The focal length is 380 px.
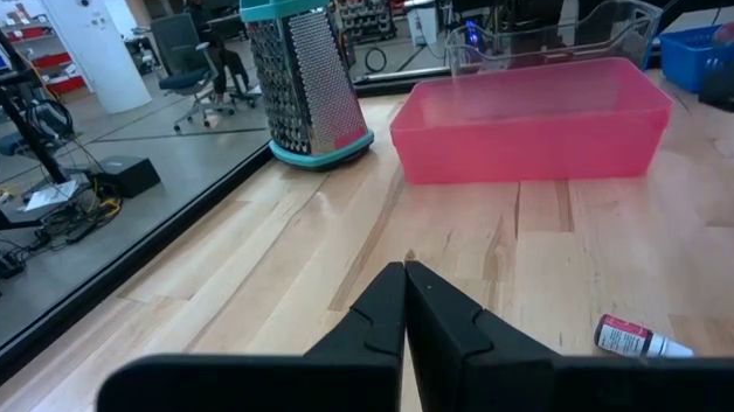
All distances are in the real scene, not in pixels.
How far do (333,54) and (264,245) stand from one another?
245 millimetres

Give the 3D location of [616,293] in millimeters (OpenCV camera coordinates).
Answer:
(164, 58, 245)

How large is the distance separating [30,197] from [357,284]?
3936 mm

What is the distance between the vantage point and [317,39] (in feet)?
1.45

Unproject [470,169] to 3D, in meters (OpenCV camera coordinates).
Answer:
(0.106, -0.037, 0.388)

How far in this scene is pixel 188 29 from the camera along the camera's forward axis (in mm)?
3493

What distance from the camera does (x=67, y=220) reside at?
9.418ft

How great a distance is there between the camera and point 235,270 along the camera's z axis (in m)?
0.35

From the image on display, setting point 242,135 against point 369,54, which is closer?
point 242,135

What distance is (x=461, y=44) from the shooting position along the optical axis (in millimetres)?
592

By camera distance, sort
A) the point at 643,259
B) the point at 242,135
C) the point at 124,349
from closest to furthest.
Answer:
the point at 643,259 < the point at 124,349 < the point at 242,135

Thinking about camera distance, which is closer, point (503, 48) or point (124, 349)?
point (124, 349)

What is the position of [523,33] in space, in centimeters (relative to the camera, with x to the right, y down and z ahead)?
(25.1, -27.8, 60.4)

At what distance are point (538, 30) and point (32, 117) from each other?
3.38m

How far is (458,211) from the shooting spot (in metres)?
0.36

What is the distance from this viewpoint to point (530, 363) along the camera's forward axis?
1.63 inches

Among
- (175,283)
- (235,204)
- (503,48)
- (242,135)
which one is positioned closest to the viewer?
(175,283)

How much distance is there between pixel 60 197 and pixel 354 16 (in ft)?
11.70

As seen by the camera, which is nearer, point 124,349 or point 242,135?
point 124,349

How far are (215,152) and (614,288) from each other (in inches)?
141.39

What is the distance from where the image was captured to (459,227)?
34.0 cm

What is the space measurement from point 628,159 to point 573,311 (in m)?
0.18

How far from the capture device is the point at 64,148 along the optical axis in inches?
148.14
